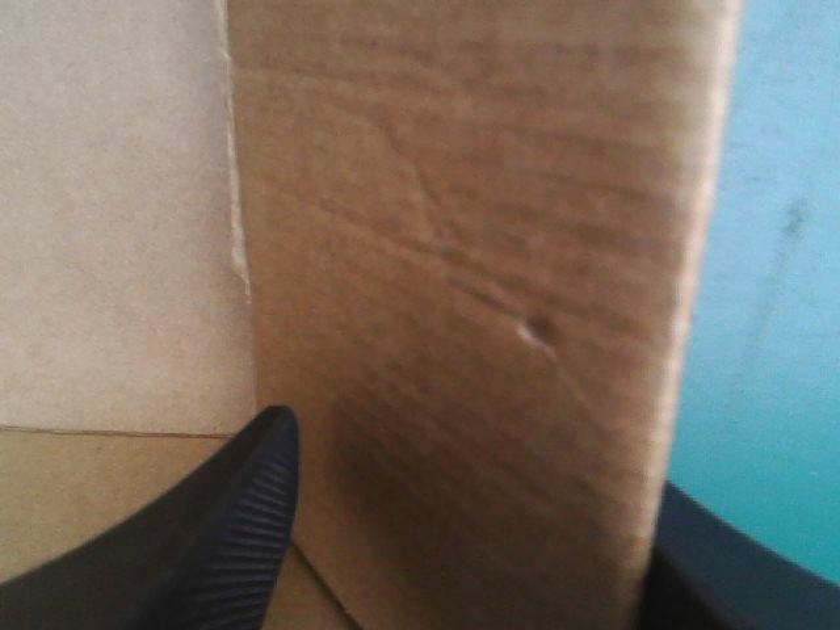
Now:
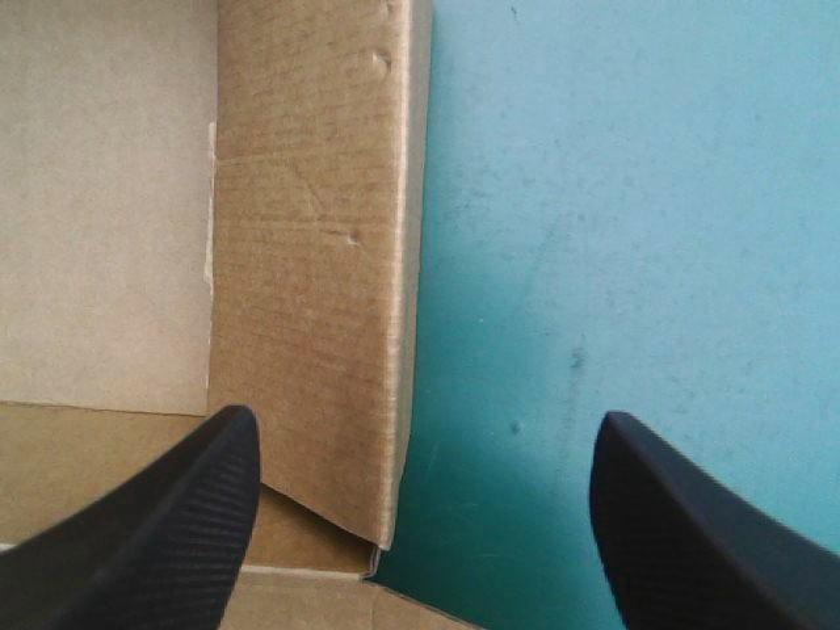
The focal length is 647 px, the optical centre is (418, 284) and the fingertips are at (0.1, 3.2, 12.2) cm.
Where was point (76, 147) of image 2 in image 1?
out of view
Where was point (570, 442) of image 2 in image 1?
[761, 338]
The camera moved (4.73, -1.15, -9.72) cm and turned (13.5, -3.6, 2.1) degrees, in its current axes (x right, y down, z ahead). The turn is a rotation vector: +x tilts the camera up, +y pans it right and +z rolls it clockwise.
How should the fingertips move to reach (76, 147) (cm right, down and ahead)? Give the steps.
Match in image 1: out of view, so can't triangulate
Depth by eye: about 27.1 cm
Right of the camera: about -14.1 cm
Down from the camera: about -5.7 cm
From the fingertips = (right, down, depth) - fingertips = (-14.1, -5.7, 27.1) - (0.1, 3.2, 12.2) = (-14.2, -8.9, 14.9) cm
If I closed now, would that point be between the fingertips? no
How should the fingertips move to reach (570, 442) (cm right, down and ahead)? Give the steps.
Match in image 1: (761, 338)
Lens distortion: small
With the camera's turn undone = (761, 338) rotated by (-13.5, 3.6, -2.1) degrees = (838, 488)
Parallax in x = 838 - 570 = 268 px
Pixels from centre = 838 - 418 = 420 px
Depth = (focal length * move right - pixels from centre * move ahead) / parallax = (647 * 4.73 - 420 * (-9.72)) / 268 = (3060.31 - (-4082.4)) / 268 = 7142.71 / 268 = 26.7 cm
Right of the camera = (x - centre x) * depth / focal length = (570 - 418) * 26.7 / 647 = 6.3 cm
Down from the camera = (y - centre y) * depth / focal length = (442 - 284) * 26.7 / 647 = 6.5 cm
From the fingertips = (right, down, depth) - fingertips = (6.3, 6.5, 26.7) - (0.1, 3.2, 12.2) = (6.2, 3.3, 14.5) cm
If I closed now, would that point be between the fingertips? no
